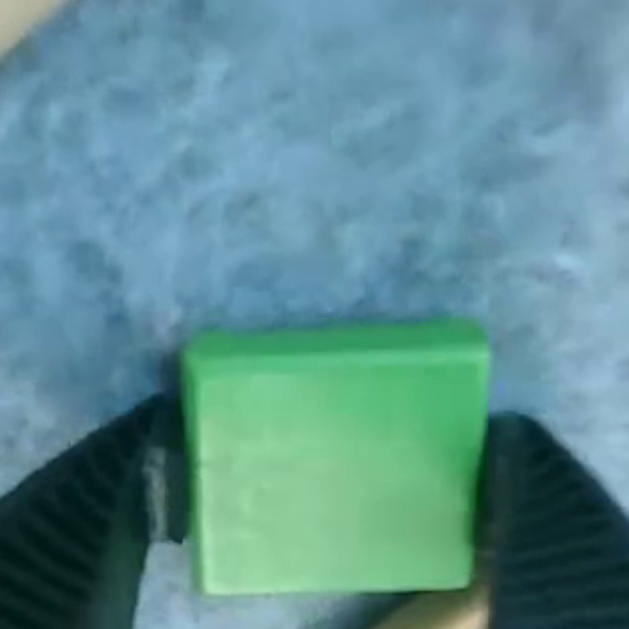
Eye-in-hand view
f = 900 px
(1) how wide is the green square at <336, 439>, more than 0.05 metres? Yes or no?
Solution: No.
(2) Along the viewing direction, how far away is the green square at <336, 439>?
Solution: Approximately 10.0 centimetres.
